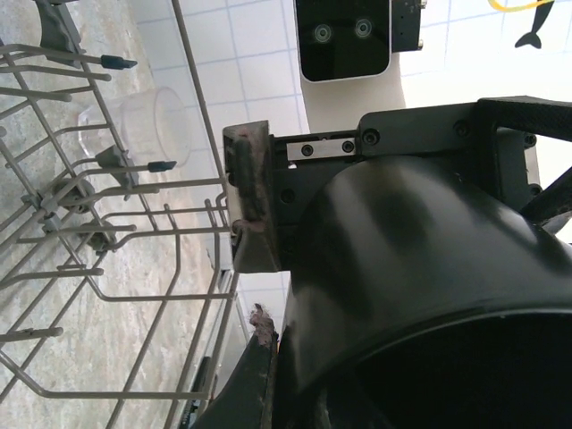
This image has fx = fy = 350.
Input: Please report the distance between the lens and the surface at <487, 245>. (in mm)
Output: 71 mm
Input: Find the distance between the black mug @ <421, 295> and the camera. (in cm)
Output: 6.2 cm
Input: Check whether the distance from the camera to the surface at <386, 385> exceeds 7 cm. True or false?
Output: true
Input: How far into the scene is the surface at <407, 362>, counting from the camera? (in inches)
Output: 4.8 in
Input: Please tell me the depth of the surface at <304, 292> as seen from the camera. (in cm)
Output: 8.9 cm
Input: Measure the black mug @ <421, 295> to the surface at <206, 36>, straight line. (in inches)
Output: 23.3 in
